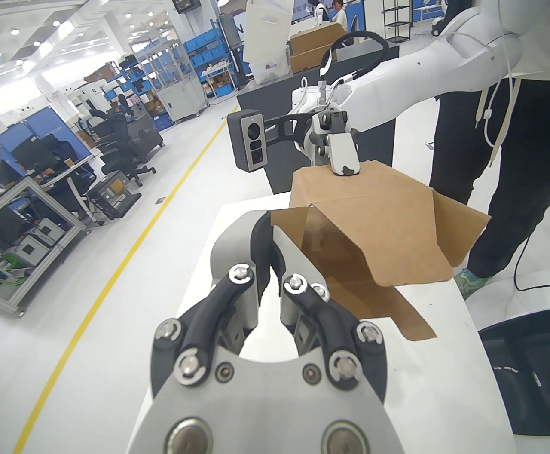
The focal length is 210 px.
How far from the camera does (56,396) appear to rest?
3.766 ft

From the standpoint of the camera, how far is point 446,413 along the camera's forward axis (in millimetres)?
245

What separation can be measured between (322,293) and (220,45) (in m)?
7.69

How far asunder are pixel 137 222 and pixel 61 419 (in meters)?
1.80

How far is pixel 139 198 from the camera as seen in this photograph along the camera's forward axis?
280.6 cm

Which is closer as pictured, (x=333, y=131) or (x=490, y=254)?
(x=333, y=131)

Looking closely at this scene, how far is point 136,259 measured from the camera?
185.5 centimetres

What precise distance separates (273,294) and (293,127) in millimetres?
338

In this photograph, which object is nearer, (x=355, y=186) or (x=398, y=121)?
(x=355, y=186)

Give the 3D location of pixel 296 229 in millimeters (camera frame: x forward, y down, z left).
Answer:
(152, 0, -21)

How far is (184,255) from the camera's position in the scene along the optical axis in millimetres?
1689

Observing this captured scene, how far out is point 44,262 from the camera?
6.786 ft

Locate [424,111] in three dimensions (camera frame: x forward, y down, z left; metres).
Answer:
(2.044, -1.235, -1.634)

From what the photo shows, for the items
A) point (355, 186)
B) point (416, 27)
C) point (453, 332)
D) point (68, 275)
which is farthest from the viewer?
point (416, 27)

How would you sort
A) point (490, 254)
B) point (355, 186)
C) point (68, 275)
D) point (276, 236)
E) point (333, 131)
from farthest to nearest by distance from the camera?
point (68, 275), point (490, 254), point (333, 131), point (355, 186), point (276, 236)

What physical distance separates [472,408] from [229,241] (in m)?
0.40

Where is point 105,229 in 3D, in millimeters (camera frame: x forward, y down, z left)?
(2486, -7, 2041)

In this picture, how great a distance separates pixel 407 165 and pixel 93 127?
15.655ft

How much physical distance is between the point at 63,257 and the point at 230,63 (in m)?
6.36

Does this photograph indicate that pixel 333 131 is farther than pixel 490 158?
No

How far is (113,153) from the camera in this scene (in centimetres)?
330.8

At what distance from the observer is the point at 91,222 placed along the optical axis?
8.679 ft

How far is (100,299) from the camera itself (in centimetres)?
164.2
